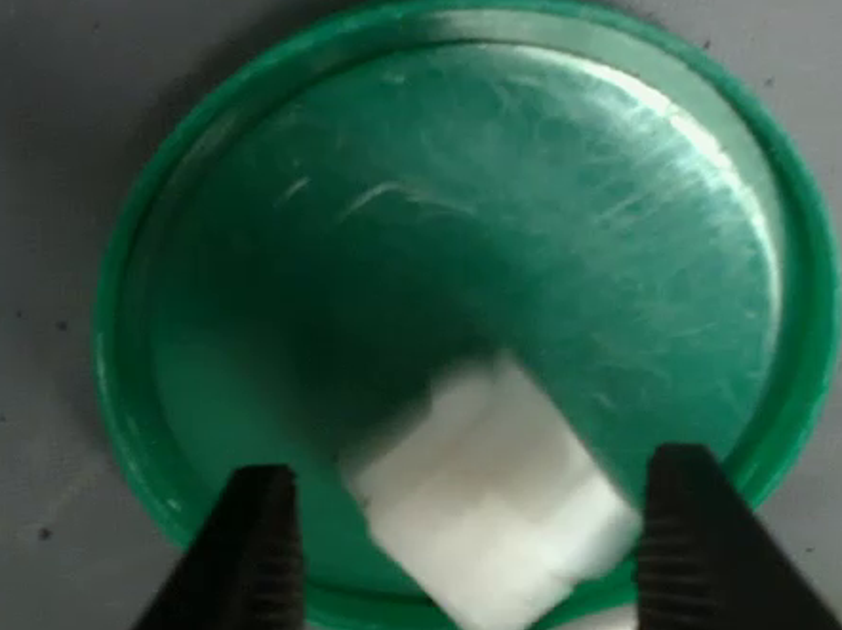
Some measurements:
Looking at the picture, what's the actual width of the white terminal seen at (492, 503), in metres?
That'd be about 0.027 metres.
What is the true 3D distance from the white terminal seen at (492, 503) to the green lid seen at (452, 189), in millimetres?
That's roughly 38 millimetres.
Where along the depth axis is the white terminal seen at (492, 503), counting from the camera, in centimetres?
Looks like 13.9 centimetres.
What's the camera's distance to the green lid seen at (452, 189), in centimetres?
Estimated at 13.3 centimetres.
